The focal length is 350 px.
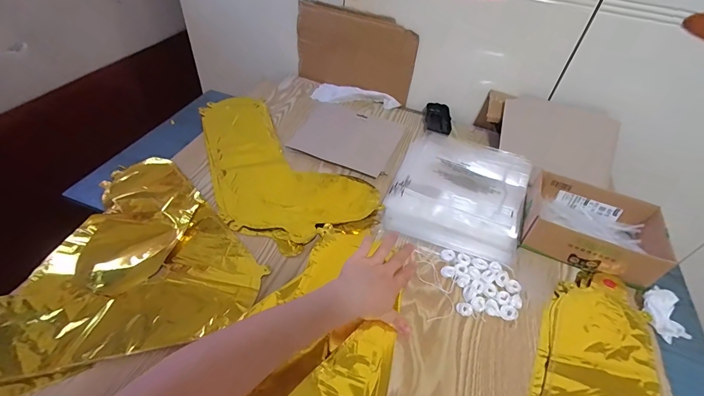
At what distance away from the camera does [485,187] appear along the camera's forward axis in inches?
24.95

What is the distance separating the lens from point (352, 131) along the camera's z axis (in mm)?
738

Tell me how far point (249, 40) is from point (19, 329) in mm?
1011

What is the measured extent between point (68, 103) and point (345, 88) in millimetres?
645

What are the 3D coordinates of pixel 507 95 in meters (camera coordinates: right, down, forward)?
(0.331, -0.218, 0.742)

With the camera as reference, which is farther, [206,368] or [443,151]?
[443,151]

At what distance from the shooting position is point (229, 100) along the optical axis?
2.581 feet

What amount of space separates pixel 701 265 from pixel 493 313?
1.287 metres

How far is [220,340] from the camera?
0.312 metres

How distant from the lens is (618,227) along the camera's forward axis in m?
0.575

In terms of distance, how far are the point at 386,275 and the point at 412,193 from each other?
208mm

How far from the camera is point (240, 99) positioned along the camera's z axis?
2.596 ft

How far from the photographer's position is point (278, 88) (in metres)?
0.841

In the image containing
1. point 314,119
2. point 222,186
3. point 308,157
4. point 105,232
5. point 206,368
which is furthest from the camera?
point 314,119

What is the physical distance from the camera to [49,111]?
2.547 ft

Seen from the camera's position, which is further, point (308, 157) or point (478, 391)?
point (308, 157)

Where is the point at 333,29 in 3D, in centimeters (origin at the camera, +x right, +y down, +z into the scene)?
(-4.4, -39.4, 81.5)

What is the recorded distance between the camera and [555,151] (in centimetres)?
68.0

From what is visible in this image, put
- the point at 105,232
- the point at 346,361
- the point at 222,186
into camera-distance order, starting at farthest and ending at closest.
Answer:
the point at 222,186
the point at 105,232
the point at 346,361

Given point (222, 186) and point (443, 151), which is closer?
point (222, 186)

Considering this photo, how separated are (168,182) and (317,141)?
0.934 feet

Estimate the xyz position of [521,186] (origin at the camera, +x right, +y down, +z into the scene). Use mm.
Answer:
(310, -21, 640)
